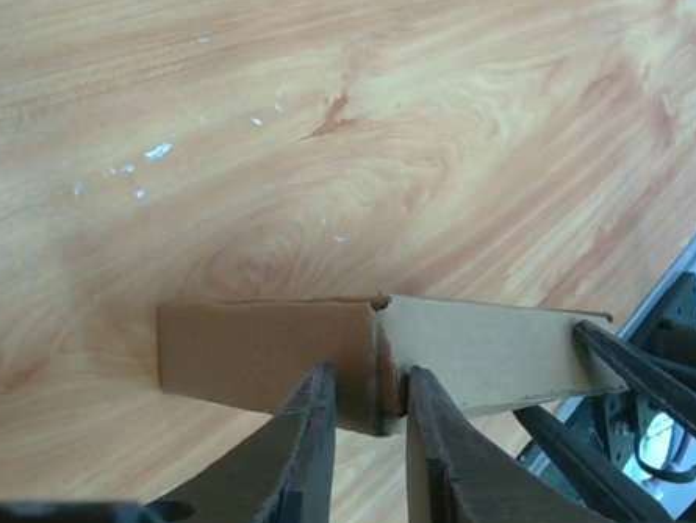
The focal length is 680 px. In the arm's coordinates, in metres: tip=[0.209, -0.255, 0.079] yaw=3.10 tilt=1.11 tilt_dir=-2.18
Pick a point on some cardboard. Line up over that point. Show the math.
Cardboard: at (240, 348)
Spot straight below the gripper: (368, 380)
Offset right in the image ≈ -0.006 m
Offset up in the image ≈ 0.005 m
Image right, in the arm's axes = (cos(yaw), sin(yaw)) = (cos(3.10), sin(3.10)) = (-0.999, 0.042)
Image up, in the arm's axes = (-sin(yaw), cos(yaw)) = (-0.042, -0.999)
Move = offset right · image right + offset up · image up = -0.006 · (-0.999, 0.042) + 0.005 · (-0.042, -0.999) = (0.006, -0.005) m
Goal = tip + move = (0.209, -0.255) + (0.006, -0.005) = (0.215, -0.260) m
Distance to move = √(0.006² + (-0.005)²) = 0.008 m
Already lined up (within 0.02 m)? 0.008 < 0.02, so yes
